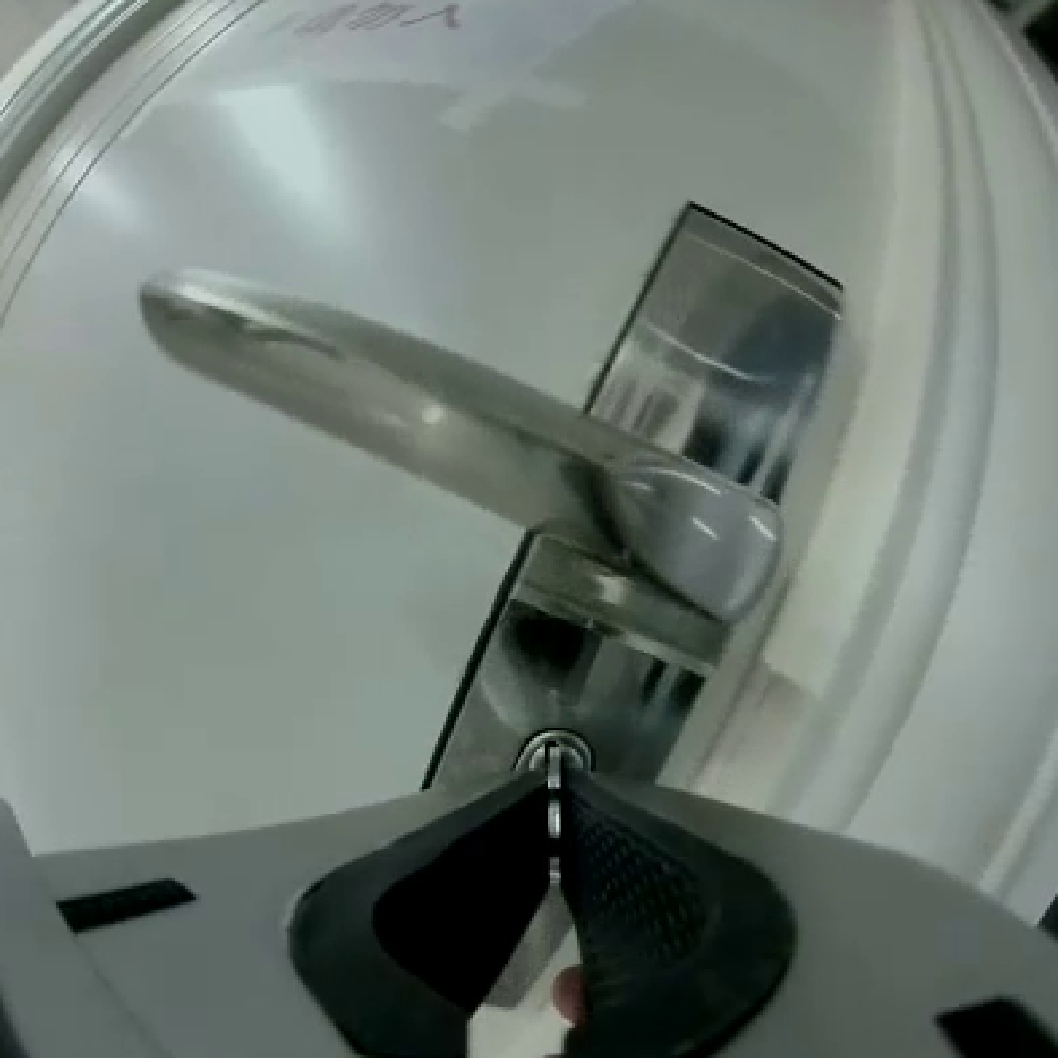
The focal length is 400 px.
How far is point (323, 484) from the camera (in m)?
0.12
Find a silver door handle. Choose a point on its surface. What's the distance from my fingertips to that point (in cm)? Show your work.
Where the fingertips would meet: at (528, 762), depth ≈ 10.7 cm
Silver door handle: at (463, 428), depth ≈ 5.7 cm
Ahead = object depth - fingertip depth = 5.7 - 10.7 = -5.0 cm
Right of the fingertips ≈ -0.6 cm
Down from the fingertips ≈ -7.4 cm
Total distance = √(ahead² + right² + down²) = √((-5.0)² + (-0.6)² + (-7.4)²) = 9.0 cm
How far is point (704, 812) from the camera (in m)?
0.09
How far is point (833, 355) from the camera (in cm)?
11.6
